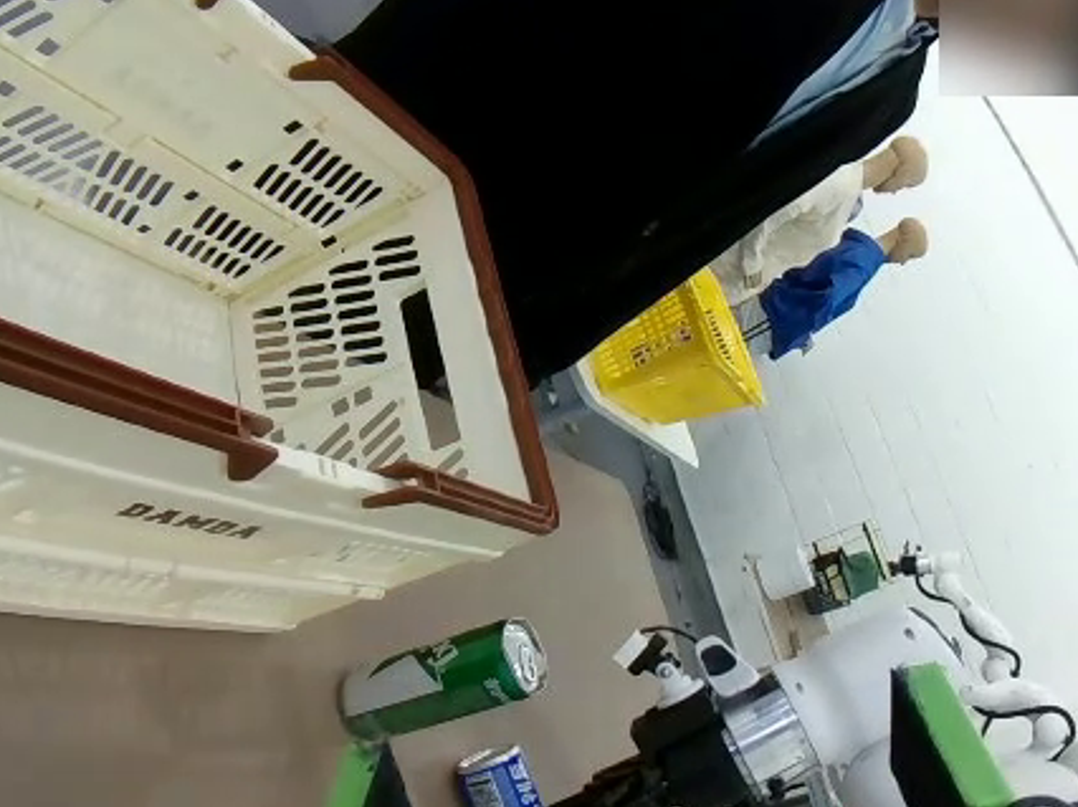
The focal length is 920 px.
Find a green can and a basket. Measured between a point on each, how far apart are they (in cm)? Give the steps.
Green can: pixel (484, 669), depth ≈ 54.2 cm
Basket: pixel (130, 254), depth ≈ 53.4 cm
Difference in the image plane ≈ 35.0 cm
Depth difference = 54.2 − 53.4 = 0.8 cm
Straight-line distance = √(difference in the image plane² + depth difference²) = √(35.0² + 0.8²) = 35.0 cm
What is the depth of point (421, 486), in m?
0.37
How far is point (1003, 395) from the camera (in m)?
4.20
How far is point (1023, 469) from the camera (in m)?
4.10
